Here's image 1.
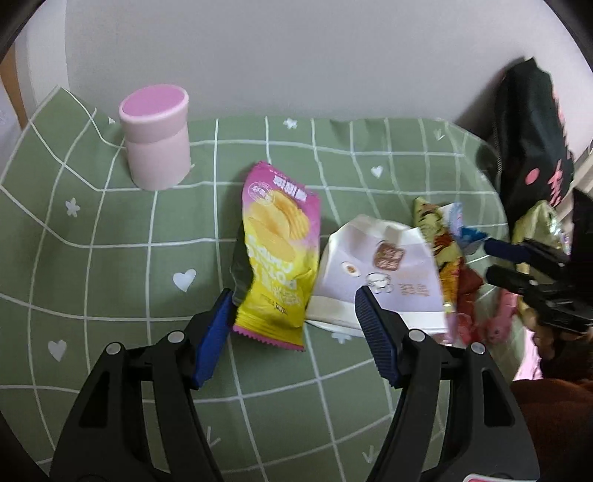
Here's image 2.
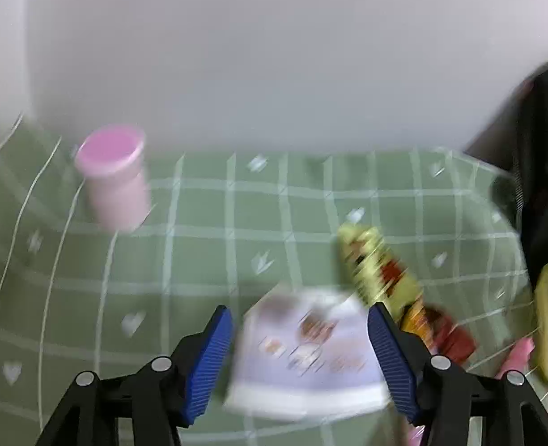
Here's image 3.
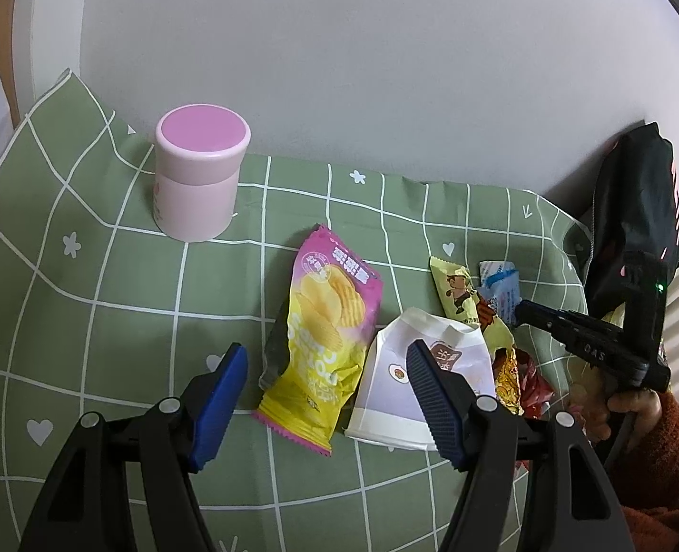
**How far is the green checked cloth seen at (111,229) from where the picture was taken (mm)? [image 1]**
~123 mm.

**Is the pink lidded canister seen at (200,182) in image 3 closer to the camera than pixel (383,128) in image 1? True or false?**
True.

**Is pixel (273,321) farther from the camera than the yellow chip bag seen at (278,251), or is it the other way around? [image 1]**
The yellow chip bag seen at (278,251).

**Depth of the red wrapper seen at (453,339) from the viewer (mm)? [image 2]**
~178 mm.

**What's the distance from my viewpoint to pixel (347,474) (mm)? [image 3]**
~132 mm.

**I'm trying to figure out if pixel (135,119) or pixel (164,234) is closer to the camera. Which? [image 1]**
Pixel (135,119).

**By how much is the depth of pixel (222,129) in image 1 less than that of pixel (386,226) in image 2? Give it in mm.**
75 mm.

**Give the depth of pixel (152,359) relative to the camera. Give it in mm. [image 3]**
~118 mm.

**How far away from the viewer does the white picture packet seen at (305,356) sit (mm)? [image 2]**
~152 mm.

